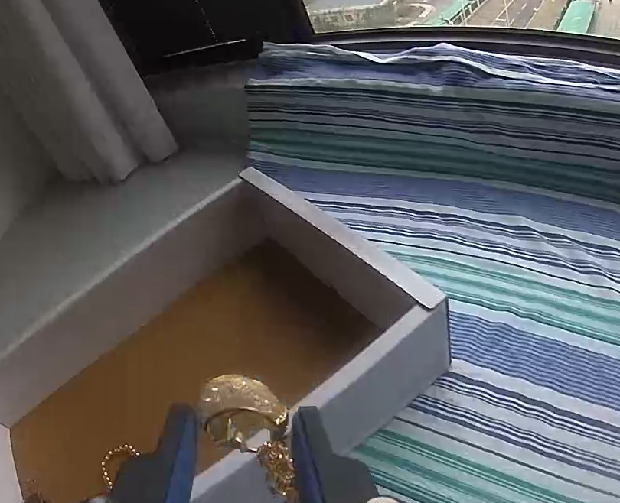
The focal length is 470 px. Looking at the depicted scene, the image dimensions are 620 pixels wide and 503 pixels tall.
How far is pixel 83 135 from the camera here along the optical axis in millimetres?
829

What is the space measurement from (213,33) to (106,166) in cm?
34.7

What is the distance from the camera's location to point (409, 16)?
2.225 ft

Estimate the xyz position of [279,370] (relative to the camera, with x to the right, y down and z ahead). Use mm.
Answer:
(-29, 120, 463)

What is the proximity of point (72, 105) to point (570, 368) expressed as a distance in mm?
881

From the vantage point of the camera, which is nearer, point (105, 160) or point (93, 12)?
point (93, 12)

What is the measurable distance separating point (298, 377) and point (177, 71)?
739 millimetres

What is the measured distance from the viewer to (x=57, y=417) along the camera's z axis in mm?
495

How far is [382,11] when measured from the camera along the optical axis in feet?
2.28

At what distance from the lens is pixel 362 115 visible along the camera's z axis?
64.2 cm

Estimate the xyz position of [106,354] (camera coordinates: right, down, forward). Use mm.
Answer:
(-257, 130, 549)

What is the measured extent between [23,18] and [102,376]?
63.7cm

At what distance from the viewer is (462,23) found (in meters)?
0.64

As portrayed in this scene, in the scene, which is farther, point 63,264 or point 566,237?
point 63,264

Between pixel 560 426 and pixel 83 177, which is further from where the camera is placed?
pixel 83 177

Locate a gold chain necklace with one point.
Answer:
[243, 414]

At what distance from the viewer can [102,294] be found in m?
0.51

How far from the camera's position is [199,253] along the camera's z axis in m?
0.57
